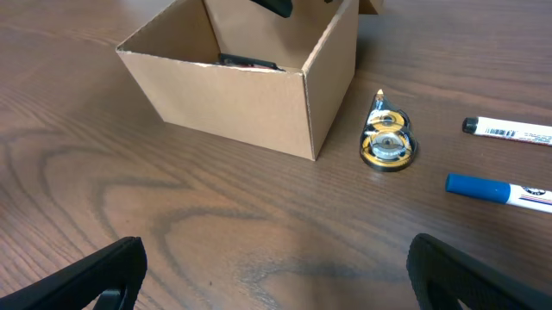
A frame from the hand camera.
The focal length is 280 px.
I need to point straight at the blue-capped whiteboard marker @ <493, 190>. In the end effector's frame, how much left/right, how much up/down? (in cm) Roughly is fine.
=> The gripper should go 16 cm to the right and 4 cm down.
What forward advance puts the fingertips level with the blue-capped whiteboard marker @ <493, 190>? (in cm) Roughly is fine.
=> 10 cm more.
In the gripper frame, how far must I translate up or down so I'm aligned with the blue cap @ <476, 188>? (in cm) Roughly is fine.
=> The up/down move of the end effector in its own frame that lines it up with the blue cap @ <476, 188> is 4 cm down.
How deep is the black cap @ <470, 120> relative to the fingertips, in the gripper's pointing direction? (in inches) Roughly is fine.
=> Approx. 6 in.
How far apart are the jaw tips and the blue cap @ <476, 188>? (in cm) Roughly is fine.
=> Close to 19 cm.
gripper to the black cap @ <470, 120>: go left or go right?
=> Should be right.
